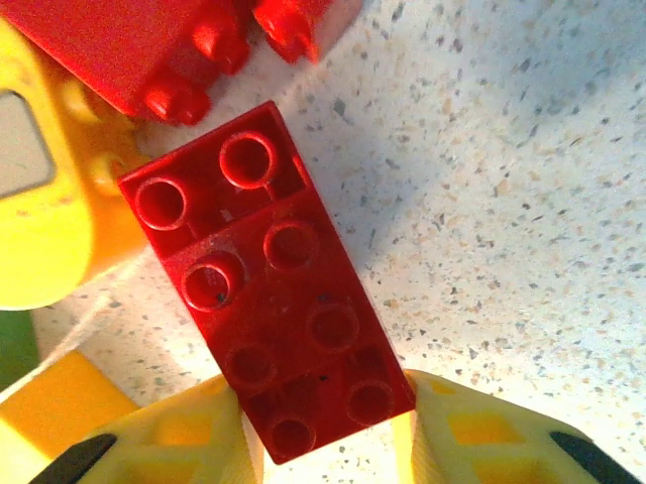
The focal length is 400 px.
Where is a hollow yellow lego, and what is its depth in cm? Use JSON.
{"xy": [68, 226], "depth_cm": 8.1}
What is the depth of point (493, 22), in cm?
10.2
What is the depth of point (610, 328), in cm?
12.0
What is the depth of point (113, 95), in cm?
7.6
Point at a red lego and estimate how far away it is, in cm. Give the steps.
Pixel: (229, 211)
Endpoints: (195, 141), (348, 435)
Span in the image = √((348 - 195)² + (435 - 141)²) = 331 px
Real span ≈ 6.5 cm
Distance from the camera = focal length · real span / span in the image = 400 · 6.5 / 331 = 7.9 cm
